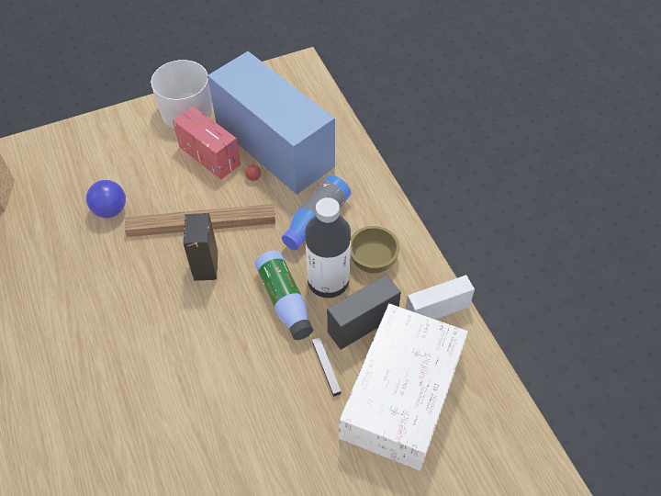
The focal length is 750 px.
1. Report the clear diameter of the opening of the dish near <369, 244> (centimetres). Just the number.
6.5
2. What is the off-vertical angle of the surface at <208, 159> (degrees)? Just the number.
0
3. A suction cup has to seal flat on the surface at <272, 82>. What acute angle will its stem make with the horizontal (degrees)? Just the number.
90
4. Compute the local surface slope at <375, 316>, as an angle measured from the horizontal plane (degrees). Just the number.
90
